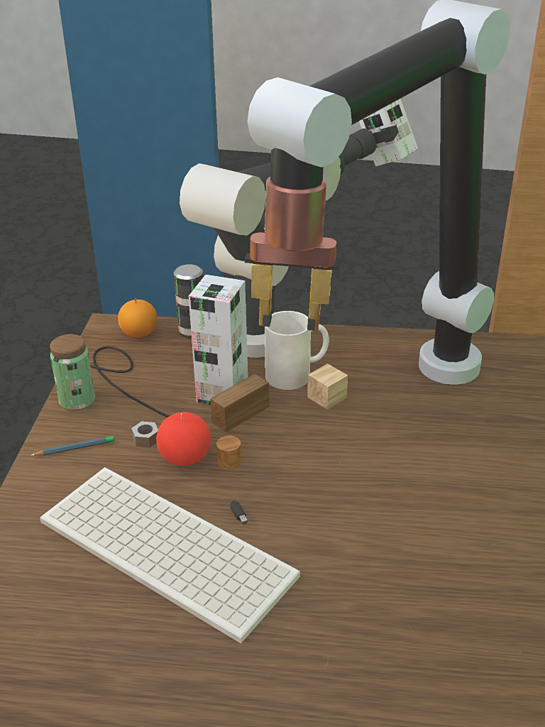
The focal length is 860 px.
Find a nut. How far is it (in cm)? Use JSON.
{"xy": [145, 434], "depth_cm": 139.2}
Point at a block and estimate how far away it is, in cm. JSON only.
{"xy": [327, 386], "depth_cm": 141.6}
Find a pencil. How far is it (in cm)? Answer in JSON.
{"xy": [75, 446], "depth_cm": 135.9}
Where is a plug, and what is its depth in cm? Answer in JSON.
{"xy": [238, 512], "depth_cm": 122.8}
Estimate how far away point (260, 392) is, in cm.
141.6
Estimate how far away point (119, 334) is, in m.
1.64
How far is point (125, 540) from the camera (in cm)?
117.9
